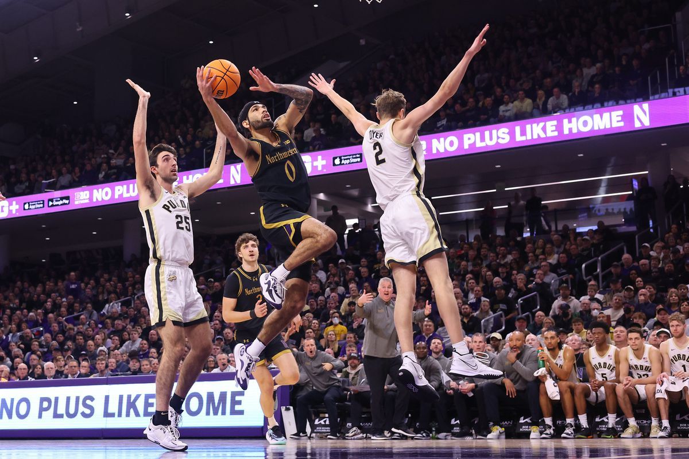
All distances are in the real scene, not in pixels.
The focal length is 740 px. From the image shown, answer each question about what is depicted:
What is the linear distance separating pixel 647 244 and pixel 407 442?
9.70 m

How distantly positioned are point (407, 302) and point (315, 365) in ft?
20.3

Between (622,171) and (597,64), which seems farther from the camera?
(622,171)

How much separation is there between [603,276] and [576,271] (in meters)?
1.25

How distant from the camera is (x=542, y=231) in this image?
792 inches

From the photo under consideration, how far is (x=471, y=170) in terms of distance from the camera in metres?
20.3

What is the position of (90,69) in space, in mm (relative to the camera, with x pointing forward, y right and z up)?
(31297, -10706, 6738)

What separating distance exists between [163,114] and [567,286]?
17918 millimetres

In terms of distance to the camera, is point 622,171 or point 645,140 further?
point 622,171

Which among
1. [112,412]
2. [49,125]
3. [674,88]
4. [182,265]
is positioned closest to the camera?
[182,265]

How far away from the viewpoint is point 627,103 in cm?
1642

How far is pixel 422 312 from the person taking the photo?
33.6 feet

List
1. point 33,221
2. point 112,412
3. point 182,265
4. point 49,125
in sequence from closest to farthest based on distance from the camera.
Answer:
1. point 182,265
2. point 112,412
3. point 33,221
4. point 49,125

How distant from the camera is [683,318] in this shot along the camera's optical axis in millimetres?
10227

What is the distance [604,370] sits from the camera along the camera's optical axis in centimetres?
1043

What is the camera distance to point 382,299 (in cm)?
1022

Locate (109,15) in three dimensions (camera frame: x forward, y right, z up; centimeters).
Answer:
(2447, -775, 705)

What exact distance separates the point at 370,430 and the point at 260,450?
440 centimetres

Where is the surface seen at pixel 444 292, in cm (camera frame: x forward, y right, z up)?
(570, 77, -49)

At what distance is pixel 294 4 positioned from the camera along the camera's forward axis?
26406 mm

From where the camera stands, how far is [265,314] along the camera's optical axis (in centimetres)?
800

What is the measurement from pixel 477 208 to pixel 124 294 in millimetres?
11867

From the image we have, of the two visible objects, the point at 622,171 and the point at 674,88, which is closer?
the point at 674,88
